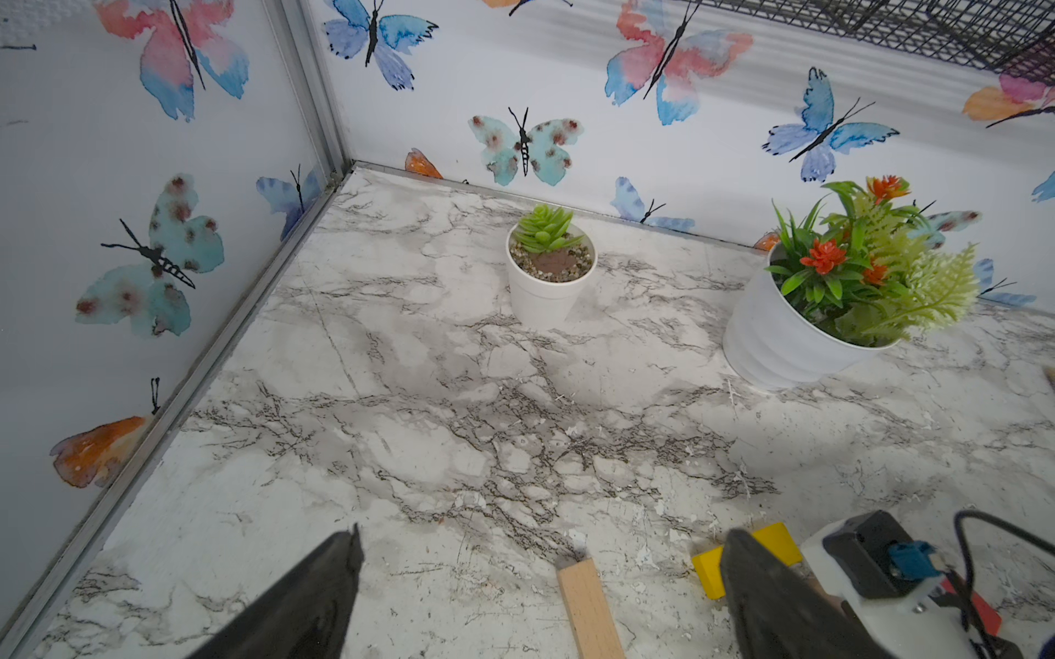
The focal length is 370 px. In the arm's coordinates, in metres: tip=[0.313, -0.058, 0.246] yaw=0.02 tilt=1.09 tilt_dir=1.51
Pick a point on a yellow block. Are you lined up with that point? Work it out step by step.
Yellow block: pixel (709, 561)
Where the gripper would land if lowered vertically: (484, 593)
Gap right in the image ≈ 0.181 m
Gap up in the image ≈ 0.020 m
Image right, in the arm's axes = (cos(yaw), sin(yaw)) = (cos(0.02), sin(0.02)) = (1.000, 0.020)
Image up, in the arm's axes = (-sin(yaw), cos(yaw)) = (-0.020, 1.000)
Move = gap right × image right + gap up × image up = 0.181 × (1.000, 0.020) + 0.020 × (-0.020, 1.000) = (0.181, 0.024) m
Target = tip + move = (0.313, -0.058) + (0.181, 0.024) = (0.494, -0.034) m
Length of the move = √(0.181² + 0.024²) = 0.183 m
Lined up (within 0.02 m)? 0.183 ≥ 0.02, so no
